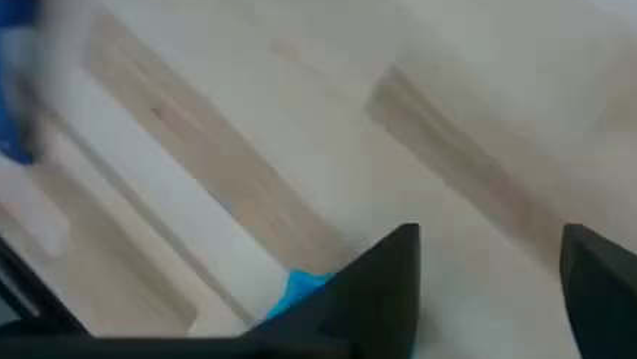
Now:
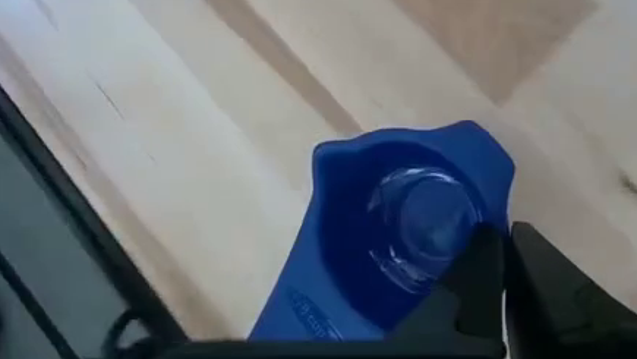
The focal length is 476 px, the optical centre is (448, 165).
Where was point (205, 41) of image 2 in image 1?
out of view
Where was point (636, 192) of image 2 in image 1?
out of view
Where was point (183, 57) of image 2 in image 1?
out of view
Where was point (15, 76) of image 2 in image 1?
out of view
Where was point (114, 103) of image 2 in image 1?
out of view
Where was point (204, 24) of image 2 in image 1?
out of view
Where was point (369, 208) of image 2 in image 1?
out of view
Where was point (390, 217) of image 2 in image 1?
out of view
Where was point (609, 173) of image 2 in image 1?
out of view
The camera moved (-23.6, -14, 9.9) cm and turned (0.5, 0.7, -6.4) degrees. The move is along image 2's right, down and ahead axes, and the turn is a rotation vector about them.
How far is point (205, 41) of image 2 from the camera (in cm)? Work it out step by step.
Same point in image 1: out of view, so can't triangulate
Depth: about 19.7 cm
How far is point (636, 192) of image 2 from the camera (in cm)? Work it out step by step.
Same point in image 1: out of view, so can't triangulate
Depth: about 14.8 cm
